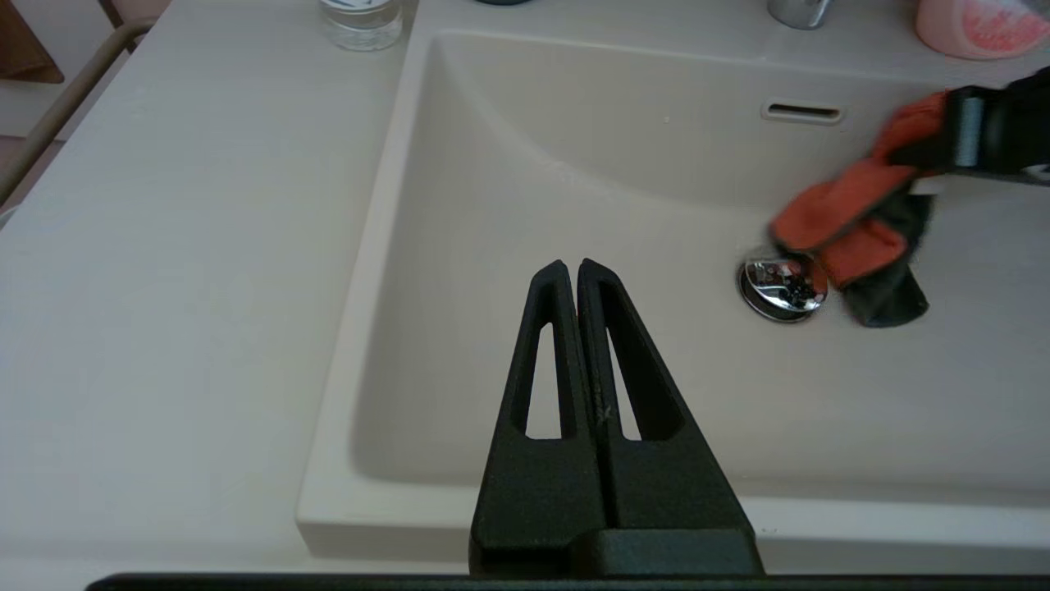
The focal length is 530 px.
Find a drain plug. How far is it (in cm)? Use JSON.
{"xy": [782, 281], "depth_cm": 42.4}
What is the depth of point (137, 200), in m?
0.34
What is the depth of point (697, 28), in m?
0.41
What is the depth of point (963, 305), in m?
0.42
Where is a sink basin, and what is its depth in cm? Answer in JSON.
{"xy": [621, 154], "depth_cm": 44.2}
